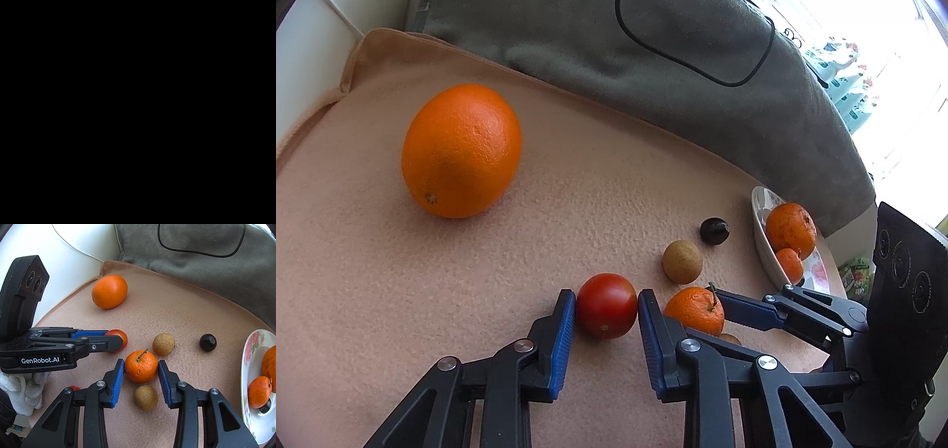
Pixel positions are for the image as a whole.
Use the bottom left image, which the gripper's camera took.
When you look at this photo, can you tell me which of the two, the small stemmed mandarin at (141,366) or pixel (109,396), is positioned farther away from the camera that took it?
the small stemmed mandarin at (141,366)
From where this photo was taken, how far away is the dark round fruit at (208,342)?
12 centimeters
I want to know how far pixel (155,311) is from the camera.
19 centimeters
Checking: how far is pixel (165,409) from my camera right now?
10 centimeters
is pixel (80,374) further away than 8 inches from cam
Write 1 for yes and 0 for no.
0
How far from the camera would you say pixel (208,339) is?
12 centimeters
